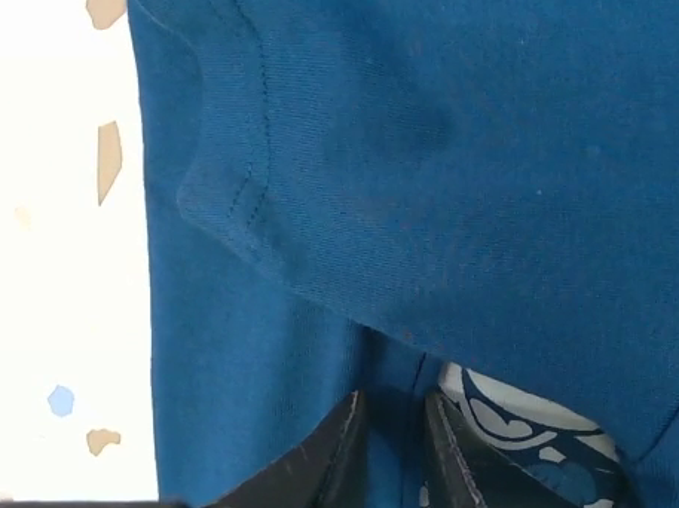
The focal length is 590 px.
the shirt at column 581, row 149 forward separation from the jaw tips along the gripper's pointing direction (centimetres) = 3
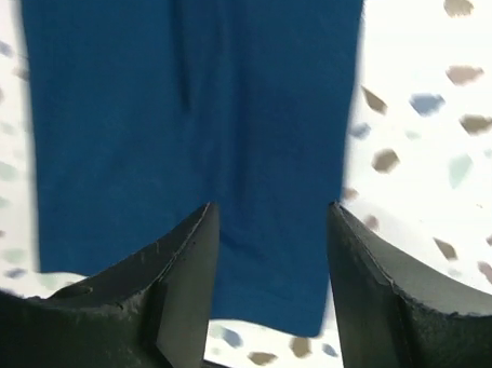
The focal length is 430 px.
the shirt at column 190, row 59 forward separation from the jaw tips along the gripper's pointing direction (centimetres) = 13
